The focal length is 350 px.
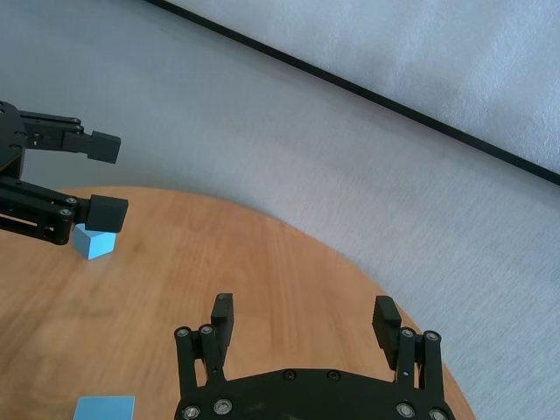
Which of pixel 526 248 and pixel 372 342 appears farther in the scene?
pixel 526 248

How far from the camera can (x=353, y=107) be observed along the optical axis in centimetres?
49.9

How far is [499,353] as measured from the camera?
0.525 metres

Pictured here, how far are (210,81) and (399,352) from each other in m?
0.545

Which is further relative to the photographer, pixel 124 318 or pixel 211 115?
pixel 211 115

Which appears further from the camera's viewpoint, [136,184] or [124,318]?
[136,184]

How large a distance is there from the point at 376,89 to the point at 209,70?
0.914 ft

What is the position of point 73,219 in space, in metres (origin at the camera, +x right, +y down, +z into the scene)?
(-0.099, 0.003, 0.164)

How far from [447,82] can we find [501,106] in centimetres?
6.9

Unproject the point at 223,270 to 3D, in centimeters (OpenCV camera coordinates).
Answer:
(-7.1, 7.4, 43.3)

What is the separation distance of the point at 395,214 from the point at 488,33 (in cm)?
25.5

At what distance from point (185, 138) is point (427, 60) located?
1.358 feet

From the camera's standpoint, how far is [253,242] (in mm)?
511

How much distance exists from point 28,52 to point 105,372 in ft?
2.399

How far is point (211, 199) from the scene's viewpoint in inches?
22.74

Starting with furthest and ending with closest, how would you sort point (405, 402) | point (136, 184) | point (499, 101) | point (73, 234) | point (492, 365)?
point (136, 184)
point (492, 365)
point (499, 101)
point (73, 234)
point (405, 402)

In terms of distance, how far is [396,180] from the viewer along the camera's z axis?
19.98 inches

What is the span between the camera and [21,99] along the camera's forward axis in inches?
29.76

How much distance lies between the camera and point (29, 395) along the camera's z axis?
0.792 ft

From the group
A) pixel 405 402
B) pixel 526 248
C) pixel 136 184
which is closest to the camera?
pixel 405 402

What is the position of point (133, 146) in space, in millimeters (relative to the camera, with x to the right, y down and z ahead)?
(-291, -130, 684)

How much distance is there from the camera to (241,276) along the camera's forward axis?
0.435 metres

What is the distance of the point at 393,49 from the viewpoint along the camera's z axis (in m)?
0.437
